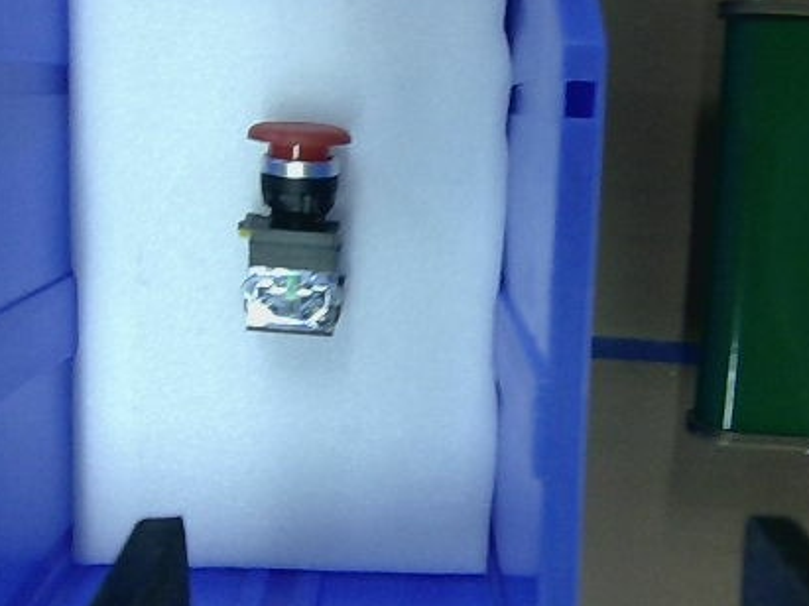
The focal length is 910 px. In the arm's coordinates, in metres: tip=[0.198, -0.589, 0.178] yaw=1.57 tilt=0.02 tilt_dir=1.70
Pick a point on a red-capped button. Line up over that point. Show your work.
Red-capped button: at (294, 140)
Going straight down, the gripper lands at: (430, 304)
Offset right in the image ≈ -0.048 m
Offset up in the image ≈ 0.064 m
Image right, in the arm's axes = (cos(yaw), sin(yaw)) = (cos(1.57), sin(1.57)) = (0.001, 1.000)
Image up, in the arm's axes = (-sin(yaw), cos(yaw)) = (-1.000, 0.001)
Move = offset right × image right + offset up × image up = -0.048 × (0.001, 1.000) + 0.064 × (-1.000, 0.001) = (-0.064, -0.048) m
New position = tip + move = (0.198, -0.589) + (-0.064, -0.048) = (0.134, -0.637) m
Length of the move = √((-0.064)² + (-0.048)²) = 0.080 m
Lined up before moving (within 0.02 m)? 0.080 ≥ 0.02, so no
